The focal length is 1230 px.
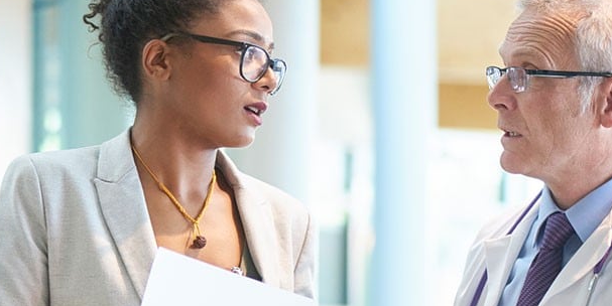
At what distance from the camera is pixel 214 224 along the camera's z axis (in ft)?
7.58

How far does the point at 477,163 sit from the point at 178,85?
6.68 meters

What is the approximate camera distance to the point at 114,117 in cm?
551

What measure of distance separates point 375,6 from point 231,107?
3891 mm

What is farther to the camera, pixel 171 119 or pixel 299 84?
pixel 299 84

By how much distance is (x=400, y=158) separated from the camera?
5.84 metres

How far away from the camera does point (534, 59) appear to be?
2.42 metres

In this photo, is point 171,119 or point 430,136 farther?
point 430,136

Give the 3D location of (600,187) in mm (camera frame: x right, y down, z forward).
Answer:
(571, 68, 2410)

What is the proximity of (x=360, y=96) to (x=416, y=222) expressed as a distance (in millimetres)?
2237

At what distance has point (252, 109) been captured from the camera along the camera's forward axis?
7.39 feet

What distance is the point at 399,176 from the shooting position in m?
5.83

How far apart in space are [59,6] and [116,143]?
3.61 m

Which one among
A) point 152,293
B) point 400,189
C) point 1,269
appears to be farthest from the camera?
point 400,189

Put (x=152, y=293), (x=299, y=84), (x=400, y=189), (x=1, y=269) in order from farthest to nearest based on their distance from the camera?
(x=400, y=189) → (x=299, y=84) → (x=1, y=269) → (x=152, y=293)

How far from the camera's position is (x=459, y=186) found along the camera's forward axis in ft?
28.9

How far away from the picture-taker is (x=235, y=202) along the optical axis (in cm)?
236

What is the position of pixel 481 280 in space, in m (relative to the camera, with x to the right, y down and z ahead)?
(0.37, 0.27, 2.58)

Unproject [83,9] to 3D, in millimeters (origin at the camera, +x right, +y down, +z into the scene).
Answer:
(-1051, -678, 5762)

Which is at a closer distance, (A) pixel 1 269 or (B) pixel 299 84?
(A) pixel 1 269

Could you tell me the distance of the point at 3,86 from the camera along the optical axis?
5769mm

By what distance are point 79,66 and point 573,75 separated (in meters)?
3.68

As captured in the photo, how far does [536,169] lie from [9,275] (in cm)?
103
